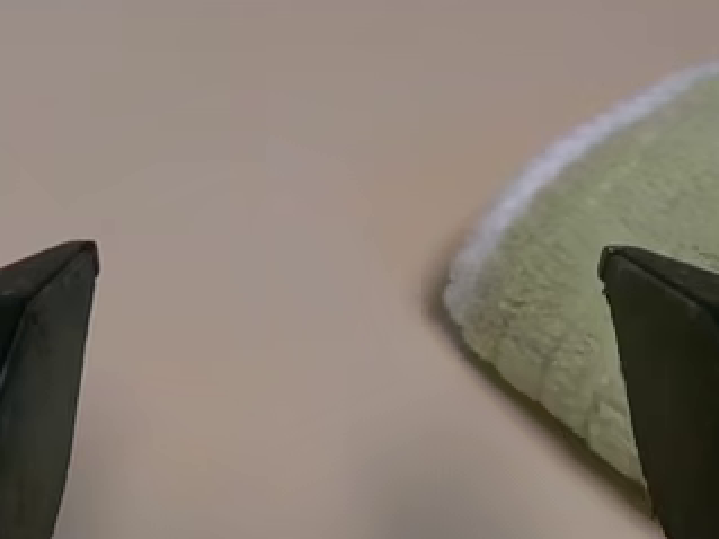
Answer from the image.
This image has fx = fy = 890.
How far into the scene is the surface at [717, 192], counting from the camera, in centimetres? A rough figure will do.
Maybe 22 centimetres.

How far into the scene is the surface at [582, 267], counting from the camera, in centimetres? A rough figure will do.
About 20 centimetres.

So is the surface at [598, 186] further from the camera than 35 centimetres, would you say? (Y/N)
N

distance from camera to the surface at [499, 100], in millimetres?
I'd say 294 millimetres.

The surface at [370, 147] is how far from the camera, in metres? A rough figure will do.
That's 0.27 metres.

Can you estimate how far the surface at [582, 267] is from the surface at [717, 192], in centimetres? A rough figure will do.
Somewhere around 5 centimetres.

